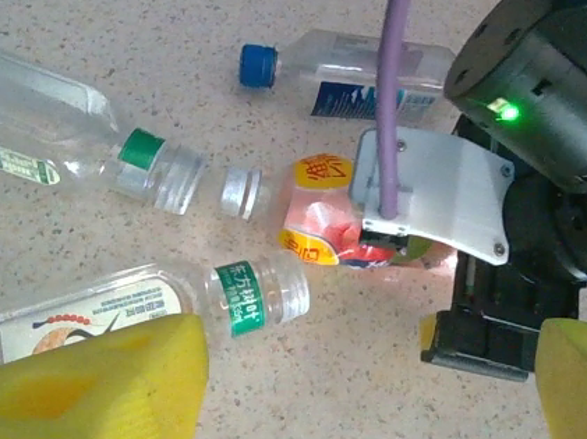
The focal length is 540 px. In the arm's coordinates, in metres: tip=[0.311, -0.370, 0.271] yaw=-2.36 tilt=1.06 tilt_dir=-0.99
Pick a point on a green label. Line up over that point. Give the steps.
Green label: pixel (237, 276)
Spot straight below the gripper: (216, 434)
Error right in the picture ≈ -0.004 m
Error up in the picture ≈ 0.074 m
Picture right, in the arm's axes = (cos(yaw), sin(yaw)) = (cos(-2.36), sin(-2.36)) = (-0.710, -0.704)
Picture up, in the arm's axes = (-sin(yaw), cos(yaw)) = (0.704, -0.710)
Move = error right × picture right + error up × picture up = -0.004 × (-0.710, -0.704) + 0.074 × (0.704, -0.710) = (0.055, -0.050) m
New position = tip + move = (0.311, -0.370) + (0.055, -0.050) = (0.366, -0.420) m
Length of the move = √(0.055² + (-0.050)²) = 0.074 m
Lined up already (within 0.02 m)? 0.074 ≥ 0.02, so no
